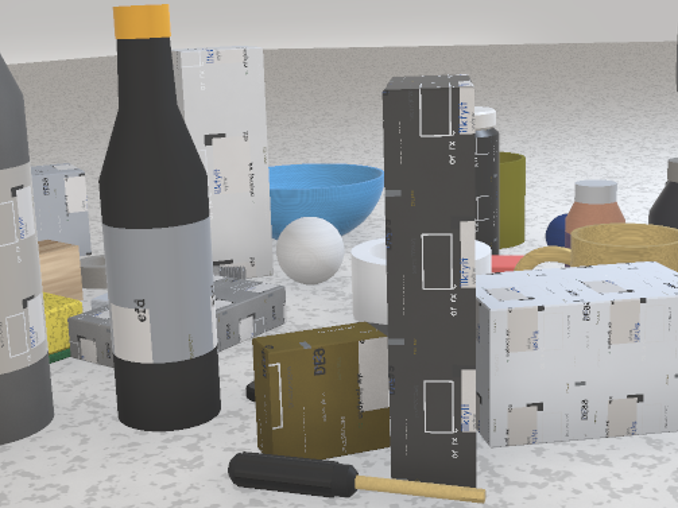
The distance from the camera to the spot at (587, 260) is 62.1 centimeters.
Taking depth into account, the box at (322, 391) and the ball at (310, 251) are 31.8 centimeters apart.
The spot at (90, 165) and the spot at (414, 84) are 121.7 centimeters apart.
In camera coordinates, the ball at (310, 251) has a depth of 82.6 centimeters.
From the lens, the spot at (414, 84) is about 46.8 centimeters away.
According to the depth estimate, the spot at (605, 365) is 53.5 centimeters from the camera.
